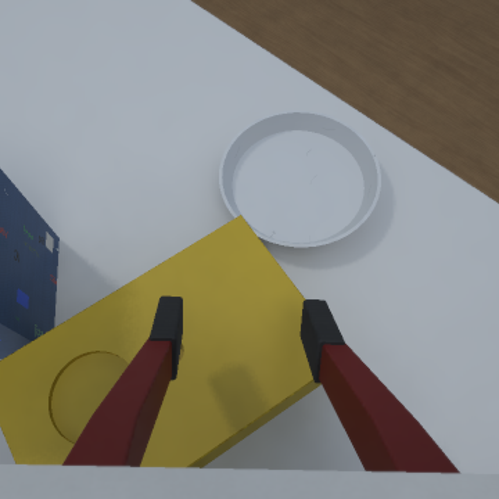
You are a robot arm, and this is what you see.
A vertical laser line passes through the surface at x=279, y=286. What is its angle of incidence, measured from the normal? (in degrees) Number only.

0

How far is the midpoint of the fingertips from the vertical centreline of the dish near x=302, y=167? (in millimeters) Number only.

91

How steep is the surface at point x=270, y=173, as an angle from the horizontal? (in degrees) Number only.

0

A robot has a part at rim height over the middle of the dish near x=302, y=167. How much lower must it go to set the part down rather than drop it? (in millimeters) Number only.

9

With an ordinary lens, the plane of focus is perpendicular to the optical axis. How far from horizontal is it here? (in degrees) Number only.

24

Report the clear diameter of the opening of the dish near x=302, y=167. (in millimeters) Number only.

75

